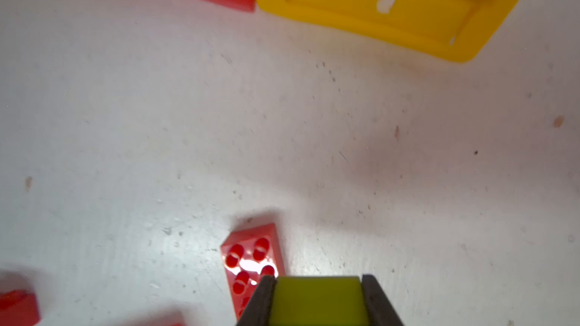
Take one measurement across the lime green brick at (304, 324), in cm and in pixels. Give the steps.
Physical size ≈ 2.8 cm
Opposite edges: (269, 324), (368, 324)
Apparent size = 368 − 269 = 99 px
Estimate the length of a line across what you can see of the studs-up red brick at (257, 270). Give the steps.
Physical size ≈ 3.4 cm
Opposite edges: (227, 277), (283, 264)
Apparent size = √((283 − 227)² + (277 − 264)²) = 57 px
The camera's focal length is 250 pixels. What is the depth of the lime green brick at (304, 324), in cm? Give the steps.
Depth = focal length × physical size ÷ apparent size = 250 × 2.8 ÷ 99 = 7.1 cm
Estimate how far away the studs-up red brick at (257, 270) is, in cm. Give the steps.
Depth = focal length × physical size ÷ apparent size = 250 × 3.4 ÷ 57 = 14.9 cm
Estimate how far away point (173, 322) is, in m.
0.173
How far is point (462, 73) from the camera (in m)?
0.168
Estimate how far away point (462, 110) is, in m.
0.169
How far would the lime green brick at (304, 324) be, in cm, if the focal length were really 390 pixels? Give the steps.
Depth = focal length × physical size ÷ apparent size = 390 × 2.8 ÷ 99 = 11.0 cm
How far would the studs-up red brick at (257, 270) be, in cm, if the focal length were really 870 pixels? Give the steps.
Depth = focal length × physical size ÷ apparent size = 870 × 3.4 ÷ 57 = 51.9 cm
